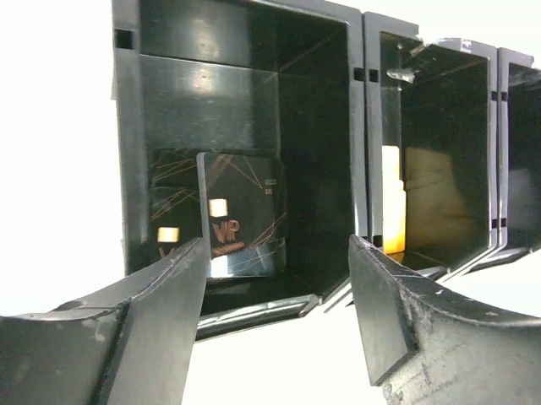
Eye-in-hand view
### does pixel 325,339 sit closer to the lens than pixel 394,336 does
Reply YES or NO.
NO.

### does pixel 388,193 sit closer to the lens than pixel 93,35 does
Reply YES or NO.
NO.

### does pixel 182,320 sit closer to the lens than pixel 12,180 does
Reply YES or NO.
YES.

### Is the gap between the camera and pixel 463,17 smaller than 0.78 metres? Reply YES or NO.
YES.

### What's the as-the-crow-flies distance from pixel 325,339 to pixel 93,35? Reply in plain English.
~0.260 metres

